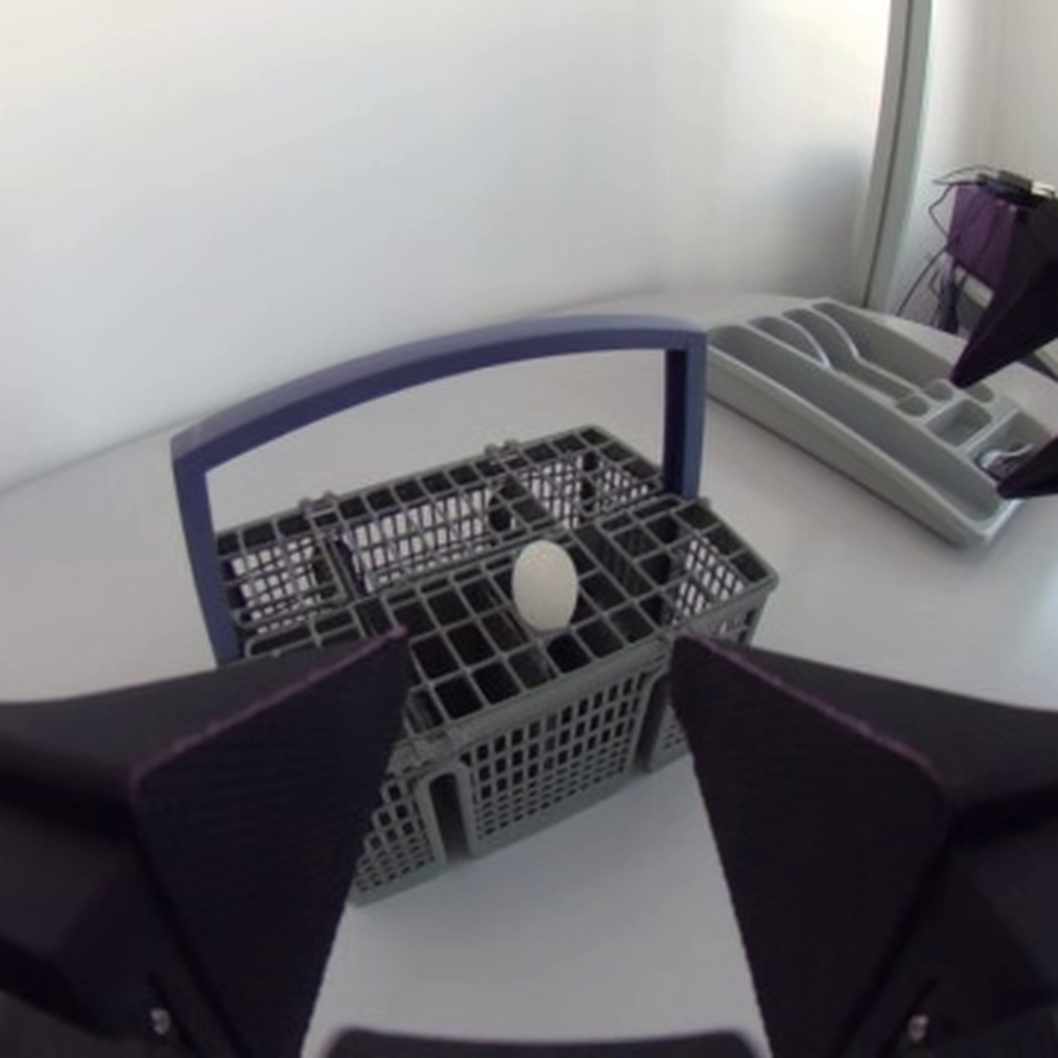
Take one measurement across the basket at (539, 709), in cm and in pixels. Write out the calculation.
Actual span ≈ 18.1 cm
Edges: (433, 468), (577, 809)
Span in the image = √((577 - 433)² + (809 - 468)²) = 370 px
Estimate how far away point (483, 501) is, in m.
0.326
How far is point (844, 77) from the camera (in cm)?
100.2
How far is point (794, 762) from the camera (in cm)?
6.3
